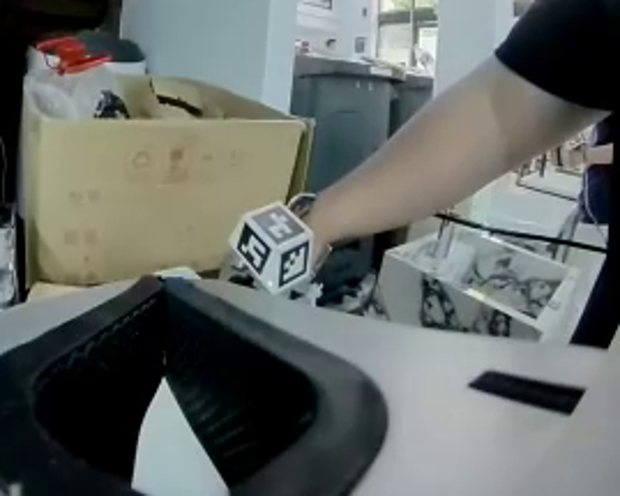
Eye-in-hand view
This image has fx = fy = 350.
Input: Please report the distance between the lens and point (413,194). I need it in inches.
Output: Estimated at 18.4 in.
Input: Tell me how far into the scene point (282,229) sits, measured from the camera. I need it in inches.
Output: 17.3 in, roughly.
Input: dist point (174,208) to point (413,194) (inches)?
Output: Just about 15.3 in.
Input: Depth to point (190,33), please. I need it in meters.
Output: It's 1.093 m away.
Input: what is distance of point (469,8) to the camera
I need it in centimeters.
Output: Estimated at 118.6 cm.
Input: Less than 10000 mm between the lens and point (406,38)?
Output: Yes.
